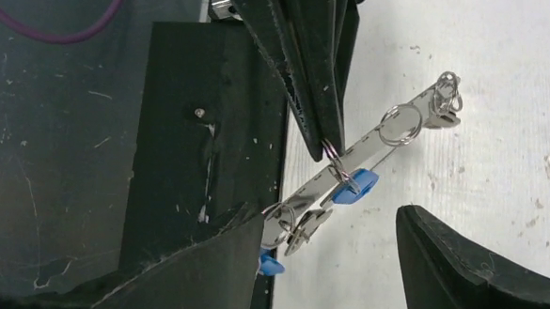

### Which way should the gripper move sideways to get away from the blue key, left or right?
Left

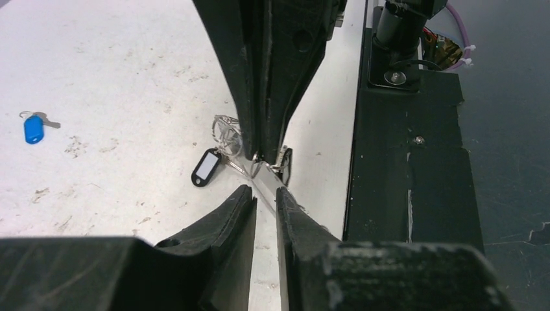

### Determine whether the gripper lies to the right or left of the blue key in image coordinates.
Right

